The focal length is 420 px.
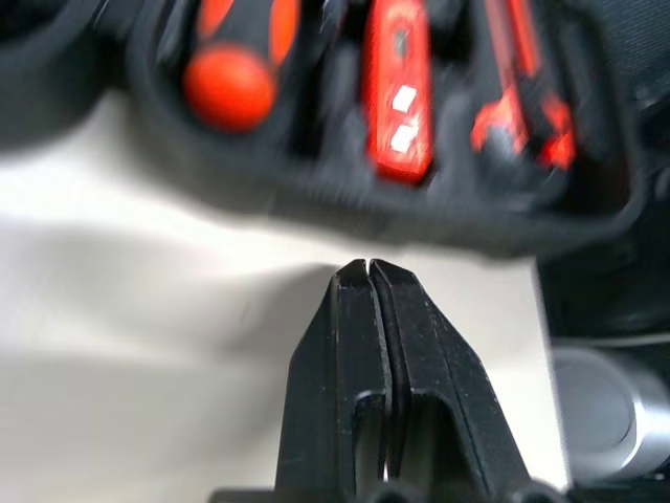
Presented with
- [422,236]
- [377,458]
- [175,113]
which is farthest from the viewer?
[422,236]

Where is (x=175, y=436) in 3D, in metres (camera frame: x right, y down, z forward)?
(-0.032, 0.038, 0.085)

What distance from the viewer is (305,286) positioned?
0.344 ft

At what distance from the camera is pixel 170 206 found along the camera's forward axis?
101 millimetres

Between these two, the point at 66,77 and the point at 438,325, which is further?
the point at 66,77

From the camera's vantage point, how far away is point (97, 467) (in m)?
0.08

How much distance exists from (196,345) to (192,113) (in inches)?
2.05

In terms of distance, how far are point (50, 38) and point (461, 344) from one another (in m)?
0.10

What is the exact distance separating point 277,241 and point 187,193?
2.5 cm

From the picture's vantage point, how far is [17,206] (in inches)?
3.56

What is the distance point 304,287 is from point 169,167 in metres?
0.04

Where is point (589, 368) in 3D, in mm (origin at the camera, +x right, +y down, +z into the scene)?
(168, 75, 269)

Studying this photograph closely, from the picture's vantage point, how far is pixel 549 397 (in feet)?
0.39

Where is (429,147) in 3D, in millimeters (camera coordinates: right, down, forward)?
(24, -27, 105)

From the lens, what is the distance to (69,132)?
99mm

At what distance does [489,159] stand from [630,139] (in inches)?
1.83

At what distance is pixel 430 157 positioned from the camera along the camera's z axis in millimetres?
105

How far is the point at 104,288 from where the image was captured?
91mm

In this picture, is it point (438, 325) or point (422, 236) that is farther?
point (422, 236)

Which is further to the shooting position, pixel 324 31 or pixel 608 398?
pixel 608 398

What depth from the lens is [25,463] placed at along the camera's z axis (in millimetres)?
77

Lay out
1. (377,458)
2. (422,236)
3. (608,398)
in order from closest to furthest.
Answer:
(377,458)
(422,236)
(608,398)
